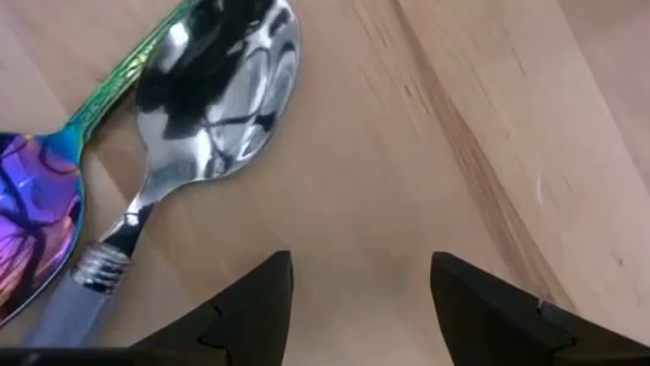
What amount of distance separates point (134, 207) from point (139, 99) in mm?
28

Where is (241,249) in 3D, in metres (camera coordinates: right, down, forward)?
(-0.024, 0.019, 0.114)

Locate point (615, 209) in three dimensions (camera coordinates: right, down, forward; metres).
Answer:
(0.100, 0.009, 0.132)

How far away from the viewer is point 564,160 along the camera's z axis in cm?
12.8

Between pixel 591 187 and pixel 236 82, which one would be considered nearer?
pixel 236 82

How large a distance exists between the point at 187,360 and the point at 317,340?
0.081m

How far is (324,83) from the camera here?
0.116m

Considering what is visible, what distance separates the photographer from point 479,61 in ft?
0.403

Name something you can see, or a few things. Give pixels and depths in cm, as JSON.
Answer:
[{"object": "silver spoon", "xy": [218, 69], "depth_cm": 10.4}, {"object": "lavender handle", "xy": [61, 324], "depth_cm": 9.8}]

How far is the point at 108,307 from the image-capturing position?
0.339ft

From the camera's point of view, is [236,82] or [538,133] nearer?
[236,82]

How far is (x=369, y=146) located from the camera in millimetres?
119

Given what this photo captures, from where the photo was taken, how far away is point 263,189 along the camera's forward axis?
0.375 ft

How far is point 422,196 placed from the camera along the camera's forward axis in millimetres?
122

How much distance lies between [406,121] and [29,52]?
0.342ft

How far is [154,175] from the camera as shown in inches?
4.18

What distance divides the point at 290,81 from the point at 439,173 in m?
0.053
